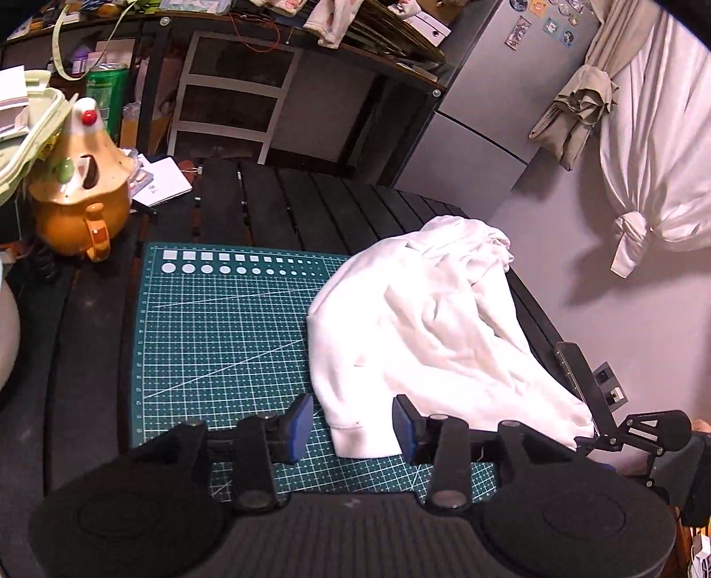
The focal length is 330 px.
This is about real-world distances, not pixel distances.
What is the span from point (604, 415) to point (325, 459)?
41.2 cm

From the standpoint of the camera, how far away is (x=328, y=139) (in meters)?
1.477

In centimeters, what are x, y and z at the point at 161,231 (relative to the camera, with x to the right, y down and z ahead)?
(-19.4, -9.3, 28.5)

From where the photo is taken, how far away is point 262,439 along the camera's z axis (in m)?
0.086

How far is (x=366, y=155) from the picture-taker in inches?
56.58

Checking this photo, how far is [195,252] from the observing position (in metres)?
0.283

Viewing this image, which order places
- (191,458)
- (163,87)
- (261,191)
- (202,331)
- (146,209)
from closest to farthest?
(191,458) → (202,331) → (146,209) → (261,191) → (163,87)

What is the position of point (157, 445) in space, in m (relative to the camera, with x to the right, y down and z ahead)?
(-0.055, 0.034, 0.076)

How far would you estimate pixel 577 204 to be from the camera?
3.297 feet

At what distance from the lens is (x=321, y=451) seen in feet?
0.703

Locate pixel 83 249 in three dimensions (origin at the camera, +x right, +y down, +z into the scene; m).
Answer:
(-0.229, -0.063, 0.205)

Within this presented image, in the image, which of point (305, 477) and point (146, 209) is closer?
point (305, 477)

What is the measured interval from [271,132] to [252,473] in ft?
4.711

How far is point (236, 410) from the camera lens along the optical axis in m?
0.208

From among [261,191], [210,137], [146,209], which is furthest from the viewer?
[210,137]

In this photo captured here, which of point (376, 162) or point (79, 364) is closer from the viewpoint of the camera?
point (79, 364)

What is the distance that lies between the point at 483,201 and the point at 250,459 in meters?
1.428

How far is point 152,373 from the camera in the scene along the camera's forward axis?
0.196 meters

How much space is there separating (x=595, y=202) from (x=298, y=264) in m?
1.196

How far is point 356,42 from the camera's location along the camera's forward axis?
2.435 feet

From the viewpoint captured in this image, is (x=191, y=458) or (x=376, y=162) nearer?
(x=191, y=458)

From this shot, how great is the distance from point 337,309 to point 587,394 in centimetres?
38.2

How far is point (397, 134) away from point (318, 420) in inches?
47.52
